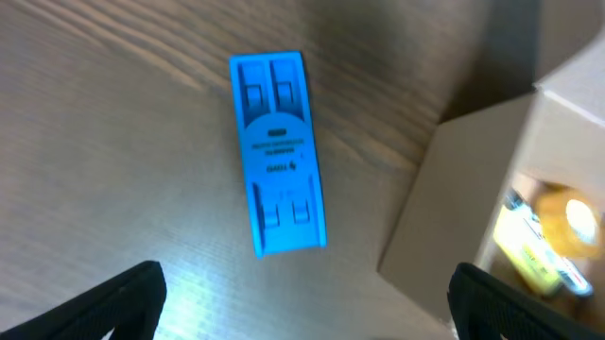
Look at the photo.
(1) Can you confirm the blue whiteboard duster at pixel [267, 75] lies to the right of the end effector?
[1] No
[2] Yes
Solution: [1]
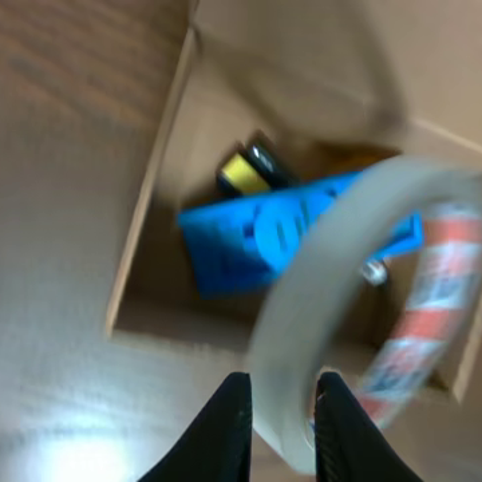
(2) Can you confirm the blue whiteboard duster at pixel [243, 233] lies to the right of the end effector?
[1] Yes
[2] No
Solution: [2]
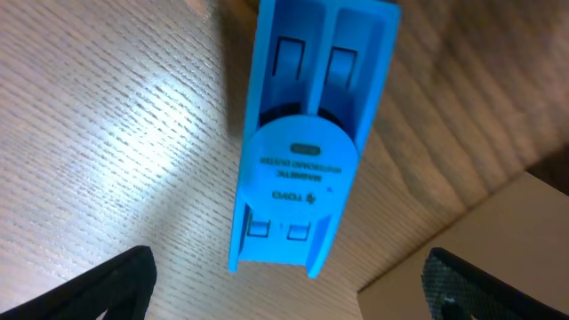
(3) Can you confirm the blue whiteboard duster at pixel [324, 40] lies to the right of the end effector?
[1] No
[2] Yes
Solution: [2]
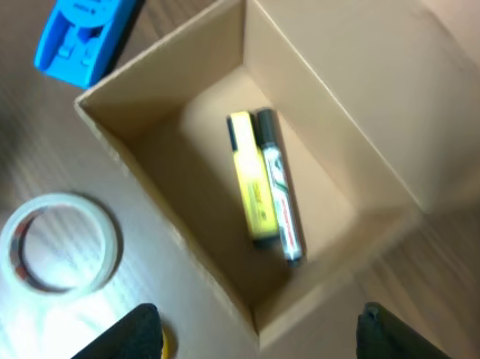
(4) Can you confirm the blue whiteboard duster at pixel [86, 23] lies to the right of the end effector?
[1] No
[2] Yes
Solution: [1]
